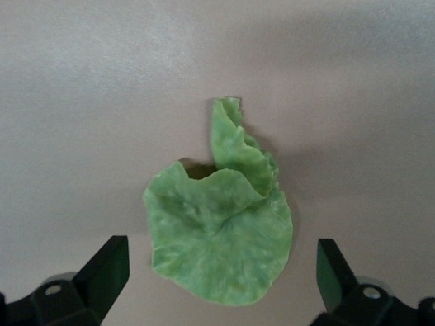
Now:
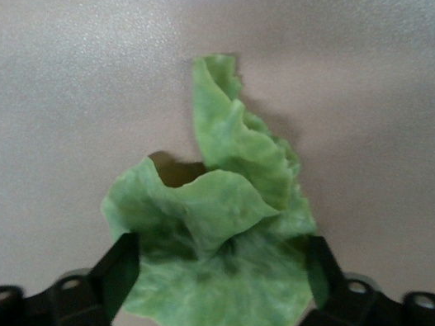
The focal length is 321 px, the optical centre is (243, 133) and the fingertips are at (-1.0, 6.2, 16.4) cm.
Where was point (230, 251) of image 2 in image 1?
[230, 226]
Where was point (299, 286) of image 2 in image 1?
[277, 253]
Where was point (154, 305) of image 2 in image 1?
[175, 268]
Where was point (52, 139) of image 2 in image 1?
[110, 147]
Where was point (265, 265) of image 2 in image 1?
[254, 236]
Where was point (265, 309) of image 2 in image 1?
[254, 270]
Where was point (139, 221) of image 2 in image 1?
[168, 205]
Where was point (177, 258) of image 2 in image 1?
[194, 231]
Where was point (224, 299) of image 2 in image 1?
[225, 263]
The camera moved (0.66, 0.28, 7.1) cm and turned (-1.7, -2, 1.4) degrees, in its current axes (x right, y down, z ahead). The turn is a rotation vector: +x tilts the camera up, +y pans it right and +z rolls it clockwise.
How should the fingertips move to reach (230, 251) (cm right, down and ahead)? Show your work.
In image 1: (230, 226)
Lens distortion: small
Corrected for the turn = (230, 226) rotated by (1.7, 2, -1.4) degrees = (243, 216)
Parallax in y = 216 - 251 = -35 px
Pixels from centre = 216 - 133 = 83 px
Depth = (focal length · move down - pixels from centre · move ahead) / parallax = (321 · 0.28 - 83 · 7.1) / (-35) = (89.88 - 589.3) / (-35) = -499.42 / (-35) = 14.3 cm
Right of the camera = (x - centre x) · depth / focal length = (230 - 243) · 14.3 / 321 = -0.6 cm
Down from the camera = (y - centre y) · depth / focal length = (251 - 133) · 14.3 / 321 = 5.3 cm
From the fingertips = (right, down, depth) - fingertips = (-0.6, 5.3, 14.3) - (-1.0, 6.2, 16.4) = (0.4, -0.9, -2.1) cm
If I closed now, would that point be between the fingertips? maybe
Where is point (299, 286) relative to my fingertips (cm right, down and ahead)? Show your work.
In image 1: (277, 253)
Lens distortion: small
Corrected for the turn = (277, 253) rotated by (1.7, 2, -1.4) degrees = (291, 242)
Parallax in y = 242 - 286 = -44 px
Pixels from centre = 242 - 133 = 109 px
Depth = (focal length · move down - pixels from centre · move ahead) / parallax = (321 · 0.28 - 109 · 7.1) / (-44) = (89.88 - 773.9) / (-44) = -684.02 / (-44) = 15.5 cm
Right of the camera = (x - centre x) · depth / focal length = (299 - 243) · 15.5 / 321 = 2.7 cm
Down from the camera = (y - centre y) · depth / focal length = (286 - 133) · 15.5 / 321 = 7.4 cm
From the fingertips = (right, down, depth) - fingertips = (2.7, 7.4, 15.5) - (-1.0, 6.2, 16.4) = (3.7, 1.2, -0.9) cm
If I closed now, would that point be between the fingertips? maybe
